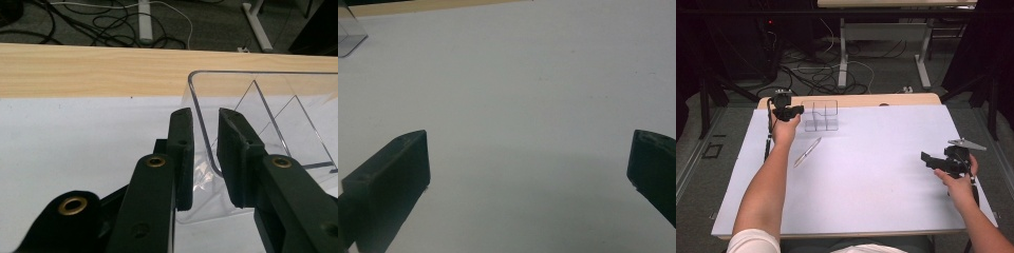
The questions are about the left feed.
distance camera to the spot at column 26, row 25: 126 cm
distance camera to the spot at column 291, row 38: 151 cm
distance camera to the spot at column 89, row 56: 29 cm
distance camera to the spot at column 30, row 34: 122 cm
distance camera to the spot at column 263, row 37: 142 cm
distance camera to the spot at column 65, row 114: 22 cm
